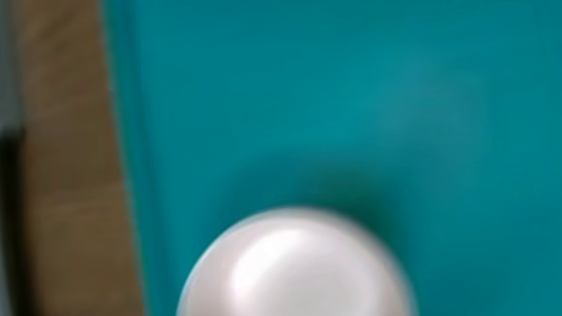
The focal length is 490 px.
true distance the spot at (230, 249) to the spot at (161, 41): 136 mm.
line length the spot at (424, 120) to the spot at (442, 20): 60 mm.
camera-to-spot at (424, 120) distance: 282 mm.
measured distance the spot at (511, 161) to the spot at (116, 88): 245 mm.
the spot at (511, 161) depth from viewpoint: 271 mm.
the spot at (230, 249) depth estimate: 291 mm.
